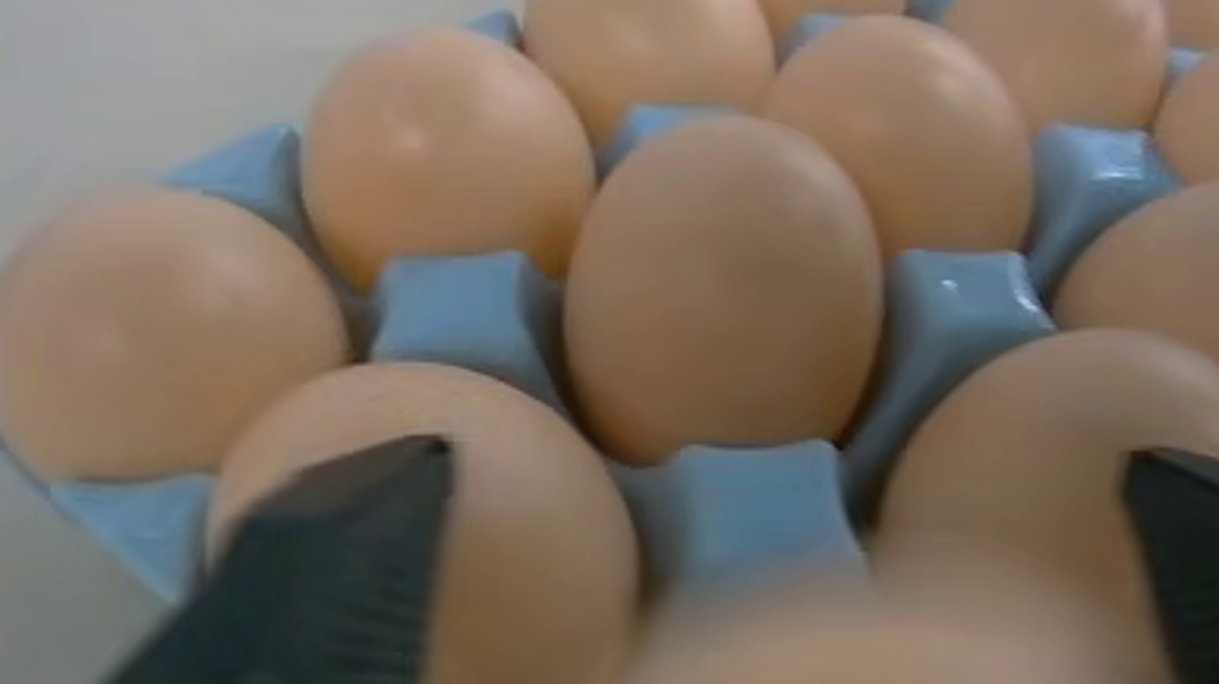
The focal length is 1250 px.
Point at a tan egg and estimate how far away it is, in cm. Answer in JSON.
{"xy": [149, 319], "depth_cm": 12.7}
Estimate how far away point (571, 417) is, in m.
0.151
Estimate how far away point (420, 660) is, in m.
0.094
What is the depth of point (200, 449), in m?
0.128
